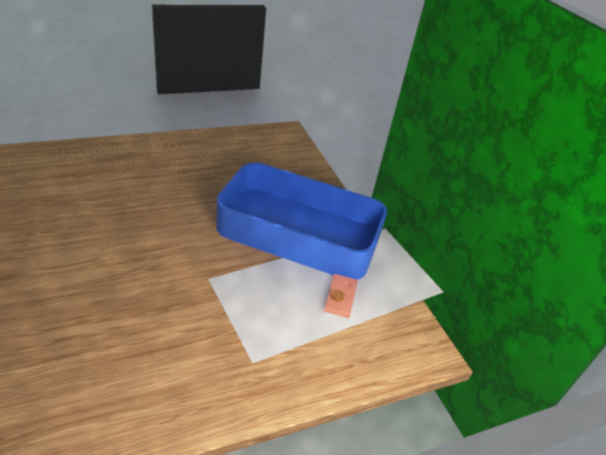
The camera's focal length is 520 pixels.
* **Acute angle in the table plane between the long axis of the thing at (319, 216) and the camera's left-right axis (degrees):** 19
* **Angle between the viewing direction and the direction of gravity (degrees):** 50
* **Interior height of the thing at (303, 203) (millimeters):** 75
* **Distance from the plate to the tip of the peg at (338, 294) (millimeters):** 8
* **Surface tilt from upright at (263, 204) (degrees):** 90
